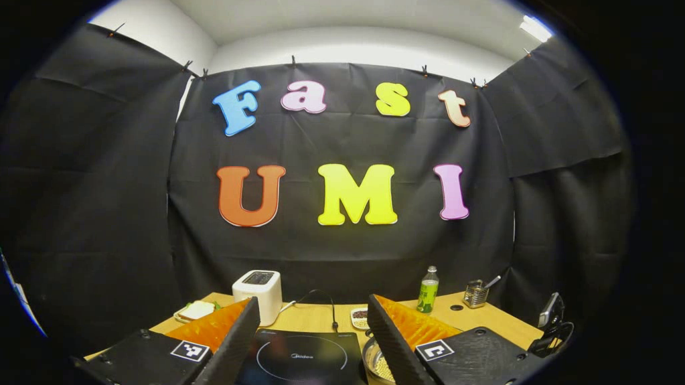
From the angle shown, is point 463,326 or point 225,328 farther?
point 463,326

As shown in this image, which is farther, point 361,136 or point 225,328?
point 361,136

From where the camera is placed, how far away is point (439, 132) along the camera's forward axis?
3.247 ft

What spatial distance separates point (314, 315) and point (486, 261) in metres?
0.864

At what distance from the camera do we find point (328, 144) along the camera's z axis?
0.936 meters

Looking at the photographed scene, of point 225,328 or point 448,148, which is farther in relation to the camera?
point 448,148

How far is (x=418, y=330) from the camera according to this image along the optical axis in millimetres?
88

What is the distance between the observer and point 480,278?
2.645 feet

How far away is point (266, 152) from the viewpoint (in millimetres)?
899

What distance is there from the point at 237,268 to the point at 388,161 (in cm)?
86.3

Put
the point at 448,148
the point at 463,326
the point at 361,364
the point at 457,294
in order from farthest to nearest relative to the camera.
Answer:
the point at 448,148
the point at 457,294
the point at 463,326
the point at 361,364

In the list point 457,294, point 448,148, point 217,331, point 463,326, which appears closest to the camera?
point 217,331

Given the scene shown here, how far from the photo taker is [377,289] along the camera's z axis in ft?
2.719

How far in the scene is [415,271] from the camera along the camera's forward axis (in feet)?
2.769

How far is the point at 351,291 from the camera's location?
82.5 centimetres

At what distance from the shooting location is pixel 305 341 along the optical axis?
0.402 meters

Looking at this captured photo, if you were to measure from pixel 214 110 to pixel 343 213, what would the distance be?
87.8 centimetres

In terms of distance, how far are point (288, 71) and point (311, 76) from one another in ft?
0.451

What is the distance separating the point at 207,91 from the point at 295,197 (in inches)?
34.04

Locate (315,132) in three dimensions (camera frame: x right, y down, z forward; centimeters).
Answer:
(-11.7, -31.1, 94.1)

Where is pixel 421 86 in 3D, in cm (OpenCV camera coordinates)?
(47.3, -70.2, 104.2)

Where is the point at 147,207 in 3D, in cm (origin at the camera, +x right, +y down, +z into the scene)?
(-80.5, 5.4, 61.4)

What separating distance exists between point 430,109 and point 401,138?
0.973 feet
